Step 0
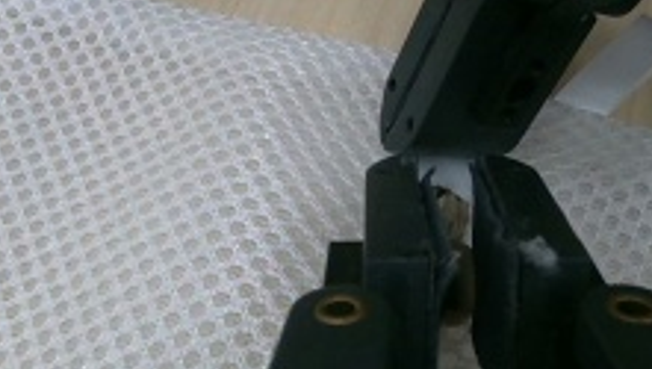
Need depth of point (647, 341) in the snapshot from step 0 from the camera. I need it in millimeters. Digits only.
60
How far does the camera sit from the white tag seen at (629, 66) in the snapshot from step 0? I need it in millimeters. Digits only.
125
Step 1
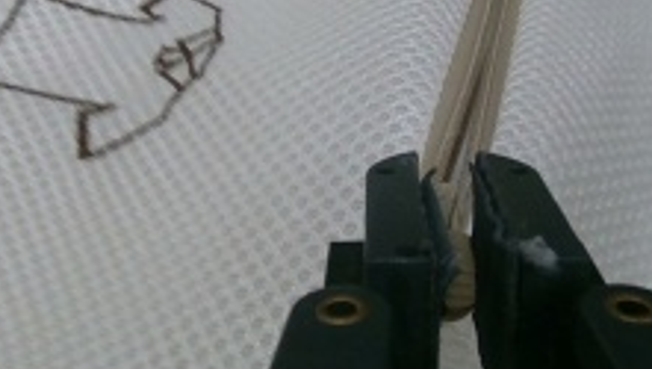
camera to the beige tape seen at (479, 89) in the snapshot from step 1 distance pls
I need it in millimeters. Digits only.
185
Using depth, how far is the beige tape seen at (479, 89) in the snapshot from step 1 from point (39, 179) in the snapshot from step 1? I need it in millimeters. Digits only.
121
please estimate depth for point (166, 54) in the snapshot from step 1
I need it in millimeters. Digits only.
191
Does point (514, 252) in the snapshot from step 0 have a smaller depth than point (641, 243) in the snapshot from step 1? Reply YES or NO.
YES
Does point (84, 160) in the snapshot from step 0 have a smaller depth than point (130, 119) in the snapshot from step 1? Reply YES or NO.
YES
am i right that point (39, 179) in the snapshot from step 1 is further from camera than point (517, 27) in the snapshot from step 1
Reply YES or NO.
NO
